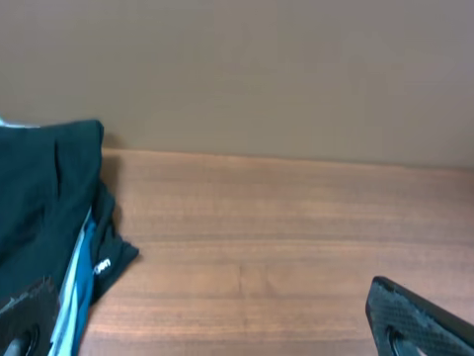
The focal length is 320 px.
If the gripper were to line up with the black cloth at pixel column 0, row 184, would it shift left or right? left
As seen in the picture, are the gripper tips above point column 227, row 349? yes
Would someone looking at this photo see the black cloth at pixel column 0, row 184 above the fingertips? yes
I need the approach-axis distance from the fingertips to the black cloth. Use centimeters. 29.4
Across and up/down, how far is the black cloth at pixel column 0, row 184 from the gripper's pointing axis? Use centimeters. left 27.7, down 11.5
